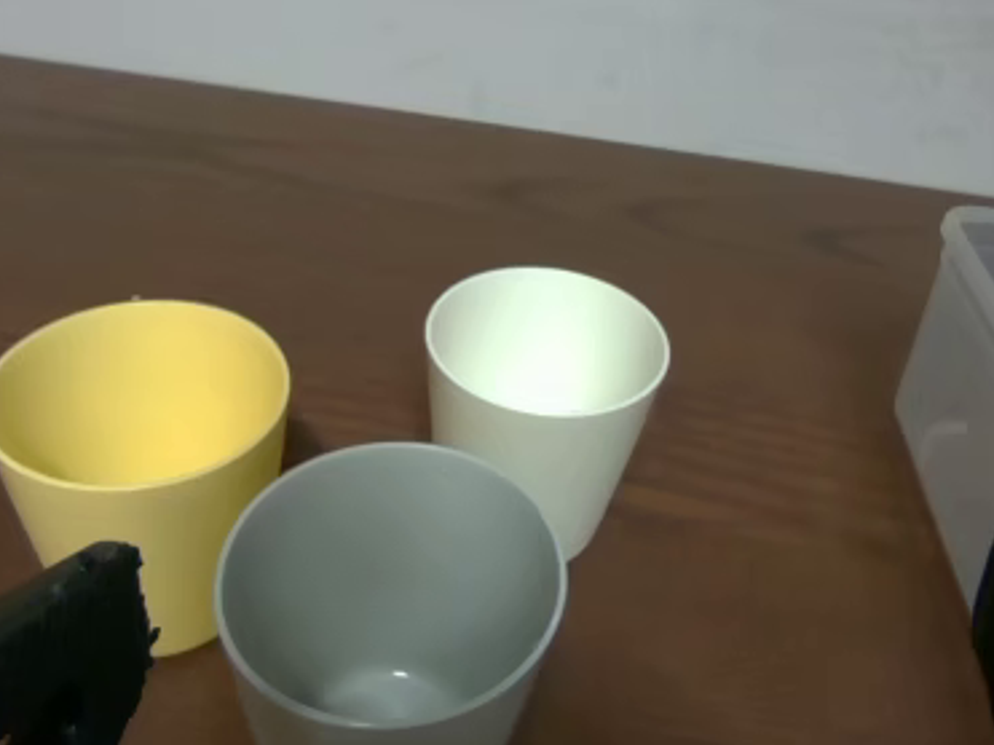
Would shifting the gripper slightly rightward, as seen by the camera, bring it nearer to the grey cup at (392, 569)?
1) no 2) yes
1)
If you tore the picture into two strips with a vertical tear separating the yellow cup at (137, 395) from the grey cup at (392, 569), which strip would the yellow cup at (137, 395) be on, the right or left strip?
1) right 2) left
2)
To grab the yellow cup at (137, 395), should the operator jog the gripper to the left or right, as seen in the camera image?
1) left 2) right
1)
